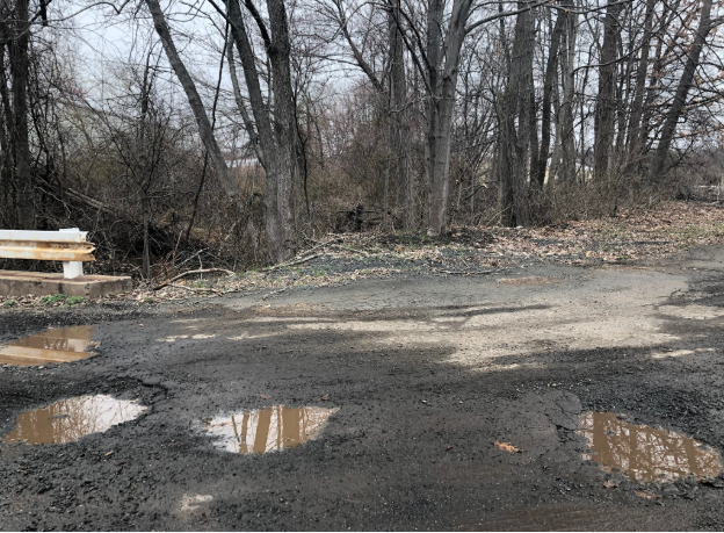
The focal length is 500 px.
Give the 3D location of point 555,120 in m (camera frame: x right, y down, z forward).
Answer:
(8.57, -6.48, 22.28)

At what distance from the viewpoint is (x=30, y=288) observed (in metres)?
7.24

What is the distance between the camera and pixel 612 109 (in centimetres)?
2091

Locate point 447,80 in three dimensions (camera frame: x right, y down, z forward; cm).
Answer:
(194, -422, 1141)

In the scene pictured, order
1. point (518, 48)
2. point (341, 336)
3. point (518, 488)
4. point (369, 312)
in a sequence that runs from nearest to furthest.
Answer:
point (518, 488)
point (341, 336)
point (369, 312)
point (518, 48)

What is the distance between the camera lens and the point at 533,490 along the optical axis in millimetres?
2605

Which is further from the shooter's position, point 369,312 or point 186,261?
point 186,261

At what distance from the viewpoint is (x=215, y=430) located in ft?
10.7

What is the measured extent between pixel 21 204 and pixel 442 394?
34.3 ft

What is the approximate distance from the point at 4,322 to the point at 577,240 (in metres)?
11.4

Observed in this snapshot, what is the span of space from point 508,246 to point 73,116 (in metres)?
10.7

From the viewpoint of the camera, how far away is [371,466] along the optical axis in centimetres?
283

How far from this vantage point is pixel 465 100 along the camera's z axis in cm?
1927

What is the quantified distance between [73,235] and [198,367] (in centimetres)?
418

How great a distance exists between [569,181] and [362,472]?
19.0 metres

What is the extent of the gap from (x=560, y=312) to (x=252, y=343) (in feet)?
11.7

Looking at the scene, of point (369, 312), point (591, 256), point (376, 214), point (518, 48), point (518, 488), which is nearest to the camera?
point (518, 488)

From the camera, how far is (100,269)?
1111cm

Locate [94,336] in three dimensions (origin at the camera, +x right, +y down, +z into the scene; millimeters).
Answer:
(-2846, 741, 5348)

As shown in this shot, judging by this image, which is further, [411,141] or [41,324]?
[411,141]

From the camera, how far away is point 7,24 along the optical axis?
9656 millimetres

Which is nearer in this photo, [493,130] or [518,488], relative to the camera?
[518,488]

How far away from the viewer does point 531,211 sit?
1572 cm
